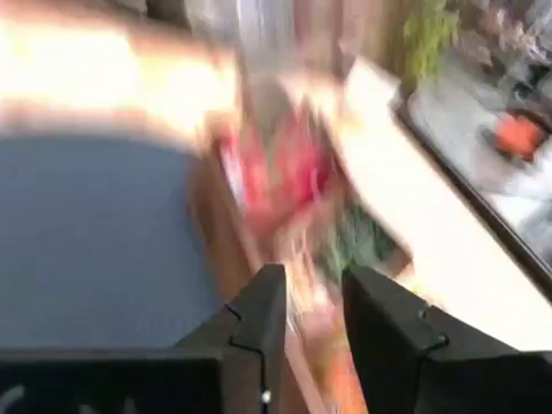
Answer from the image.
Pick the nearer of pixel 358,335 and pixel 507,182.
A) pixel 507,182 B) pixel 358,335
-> B
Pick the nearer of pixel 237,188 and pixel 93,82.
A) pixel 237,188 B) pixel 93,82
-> A
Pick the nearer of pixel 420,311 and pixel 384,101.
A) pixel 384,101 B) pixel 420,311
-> B
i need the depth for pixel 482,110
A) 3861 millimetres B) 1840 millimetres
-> A
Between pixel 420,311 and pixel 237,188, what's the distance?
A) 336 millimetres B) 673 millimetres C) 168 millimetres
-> C
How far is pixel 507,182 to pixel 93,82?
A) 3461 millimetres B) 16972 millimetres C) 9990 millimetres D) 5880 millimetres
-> A
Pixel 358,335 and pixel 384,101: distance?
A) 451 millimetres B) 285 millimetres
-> A
